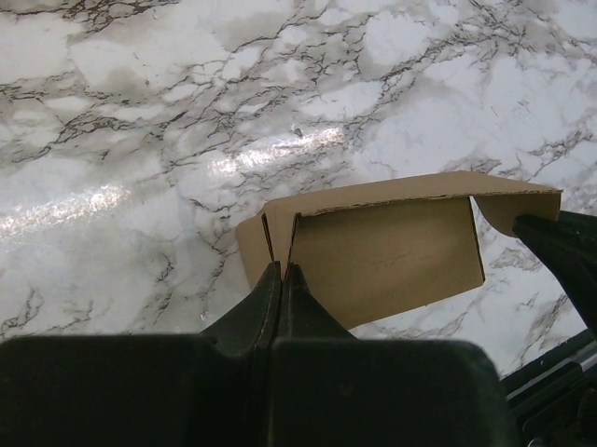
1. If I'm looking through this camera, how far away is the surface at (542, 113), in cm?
~36.8 centimeters
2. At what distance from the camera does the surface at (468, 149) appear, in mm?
~334 millimeters
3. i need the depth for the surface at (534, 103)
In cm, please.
~36.4 centimeters
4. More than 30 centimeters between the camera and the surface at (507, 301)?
Yep
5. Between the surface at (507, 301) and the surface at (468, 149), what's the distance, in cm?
~15.5 centimeters
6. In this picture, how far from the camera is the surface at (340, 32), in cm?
~28.5 centimeters
